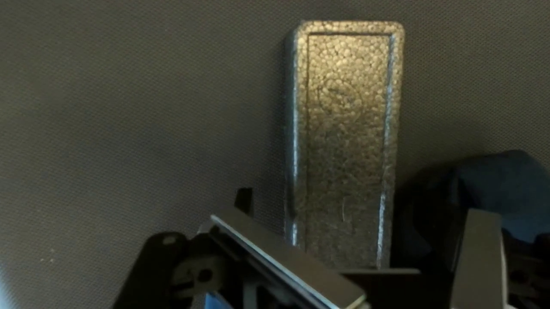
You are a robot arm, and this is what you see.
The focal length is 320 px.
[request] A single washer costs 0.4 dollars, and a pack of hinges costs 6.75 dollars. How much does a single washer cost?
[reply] 0.4 dollars
[request] How big is the depth gap between point <171, 195> and point <319, 130> in centimetres? Number only.
[reply] 2.3
[request] Tell me the distance between the spot at pixel <344, 142> and point <192, 185>. I need it in centimetres. Number only.
[reply] 7.9
[request] Estimate how far from the lens the spot at pixel <344, 142> is. I need it in centimetres. Number only.
[reply] 14.1
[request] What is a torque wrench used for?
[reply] It is used to tighten bolts or nuts to a set torque.
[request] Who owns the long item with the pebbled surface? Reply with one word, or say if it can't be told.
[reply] Unknown
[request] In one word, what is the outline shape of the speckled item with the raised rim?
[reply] Rectangular
[request] Please give distance of point <285, 43> from point <152, 36>. I need it in centimetres. Number only.
[reply] 6.1
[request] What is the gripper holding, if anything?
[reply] Nothing, as far as visible
